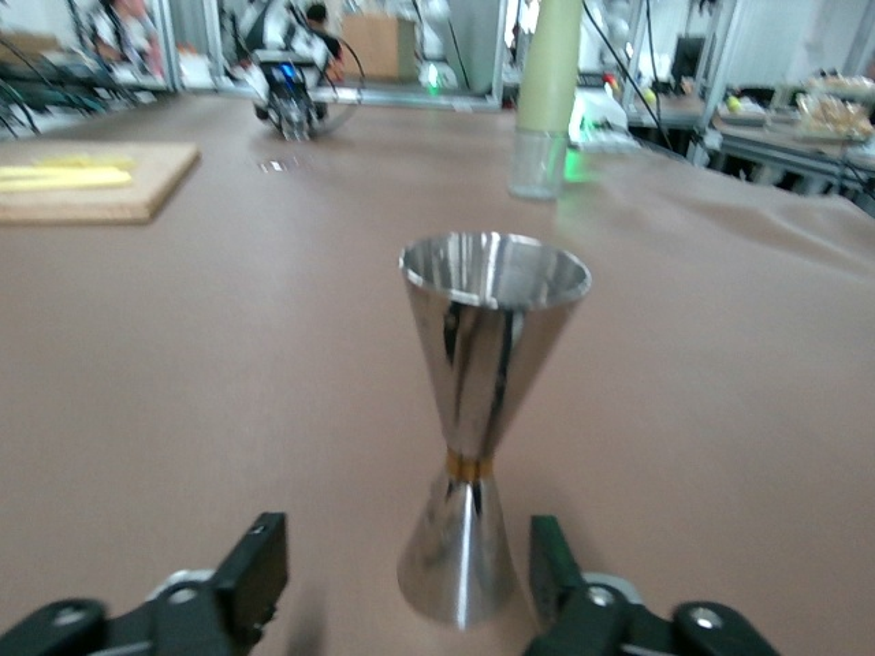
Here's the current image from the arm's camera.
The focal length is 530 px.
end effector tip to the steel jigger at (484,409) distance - 5.3cm
